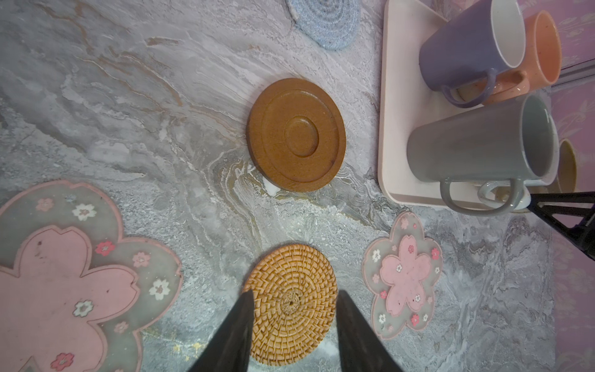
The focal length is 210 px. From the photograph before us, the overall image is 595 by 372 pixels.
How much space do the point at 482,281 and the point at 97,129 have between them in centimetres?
55.9

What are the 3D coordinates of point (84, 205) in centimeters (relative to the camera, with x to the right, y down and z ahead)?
(-14.9, 1.6, 14.8)

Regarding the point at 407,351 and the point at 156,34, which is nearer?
the point at 156,34

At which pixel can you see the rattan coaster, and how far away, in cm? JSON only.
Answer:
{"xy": [290, 280], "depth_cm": 20.9}

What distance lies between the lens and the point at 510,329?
403 mm

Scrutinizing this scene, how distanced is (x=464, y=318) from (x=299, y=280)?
0.323 metres

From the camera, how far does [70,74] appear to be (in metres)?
0.148

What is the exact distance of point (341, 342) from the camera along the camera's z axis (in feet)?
0.282

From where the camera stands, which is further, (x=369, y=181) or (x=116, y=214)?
(x=369, y=181)

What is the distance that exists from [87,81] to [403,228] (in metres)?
0.350

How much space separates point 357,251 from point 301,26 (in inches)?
9.65

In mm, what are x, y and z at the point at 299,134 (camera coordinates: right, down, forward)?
(4, -47, 218)

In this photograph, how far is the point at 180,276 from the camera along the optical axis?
171mm

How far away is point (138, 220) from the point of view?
0.534 feet

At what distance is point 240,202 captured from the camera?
0.197m

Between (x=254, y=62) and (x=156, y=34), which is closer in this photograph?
(x=156, y=34)

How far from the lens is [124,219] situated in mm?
159

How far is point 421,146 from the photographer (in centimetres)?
27.6
